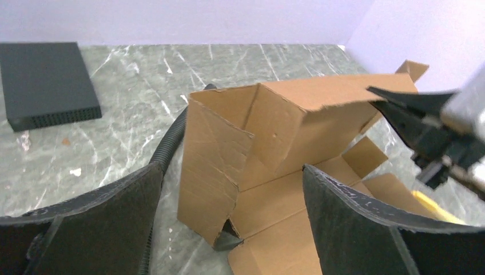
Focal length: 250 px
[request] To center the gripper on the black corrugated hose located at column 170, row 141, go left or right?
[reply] left
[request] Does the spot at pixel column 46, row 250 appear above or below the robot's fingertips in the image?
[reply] below
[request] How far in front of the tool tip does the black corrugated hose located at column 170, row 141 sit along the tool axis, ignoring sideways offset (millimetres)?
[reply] 132 mm
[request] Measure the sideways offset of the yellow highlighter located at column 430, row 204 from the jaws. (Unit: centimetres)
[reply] 33.2 cm to the right
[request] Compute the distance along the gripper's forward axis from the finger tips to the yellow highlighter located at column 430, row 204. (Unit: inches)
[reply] 4.0 in
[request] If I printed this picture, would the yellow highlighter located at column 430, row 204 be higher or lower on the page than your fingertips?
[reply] lower
